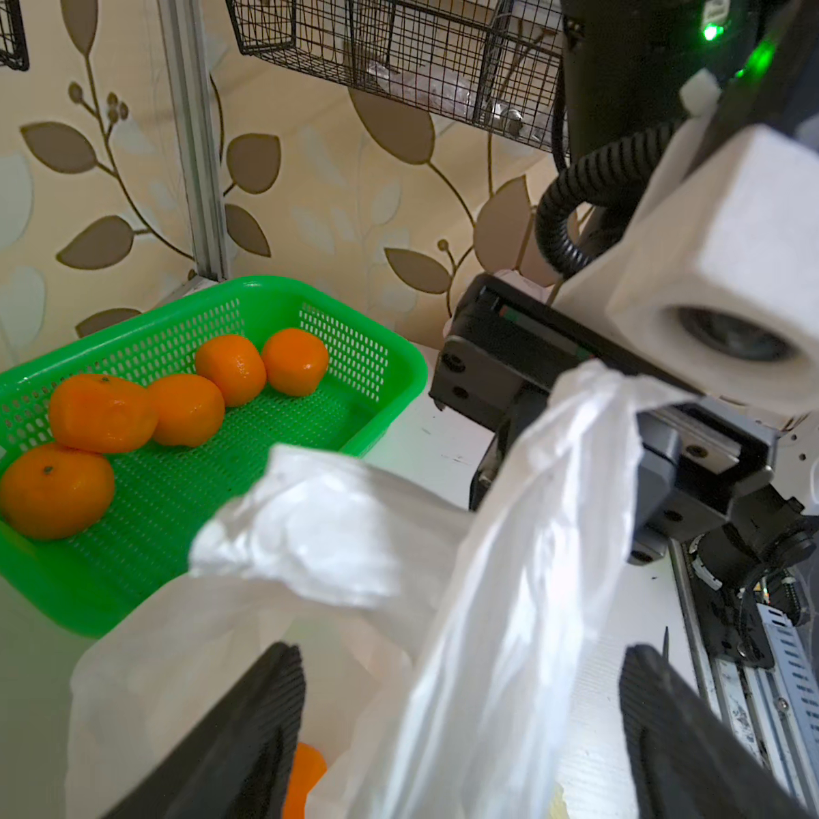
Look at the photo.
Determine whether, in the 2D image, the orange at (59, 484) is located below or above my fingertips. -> above
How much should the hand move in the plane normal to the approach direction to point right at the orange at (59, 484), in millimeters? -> left by 323 millimeters, down by 128 millimeters
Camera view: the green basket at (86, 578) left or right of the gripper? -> left
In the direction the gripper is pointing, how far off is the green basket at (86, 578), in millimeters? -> 207 millimeters
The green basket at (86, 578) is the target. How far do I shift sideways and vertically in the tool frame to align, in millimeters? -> left by 304 millimeters, down by 192 millimeters
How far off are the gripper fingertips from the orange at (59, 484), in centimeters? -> 42.0 centimeters
